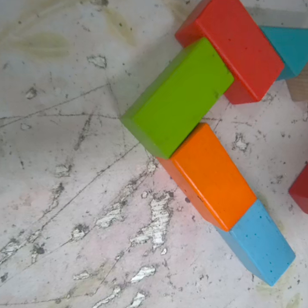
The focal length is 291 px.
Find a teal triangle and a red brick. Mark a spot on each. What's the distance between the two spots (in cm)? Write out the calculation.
Teal triangle: pixel (294, 47), depth ≈ 18.1 cm
Red brick: pixel (233, 39), depth ≈ 16.5 cm
Difference across the image ≈ 4.2 cm
Depth difference = 18.1 − 16.5 = 1.6 cm
Straight-line distance = √(difference across the image² + depth difference²) = √(4.2² + 1.6²) = 4.5 cm
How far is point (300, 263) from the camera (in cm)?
25.0
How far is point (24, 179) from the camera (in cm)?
16.2
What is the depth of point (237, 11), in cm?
16.3
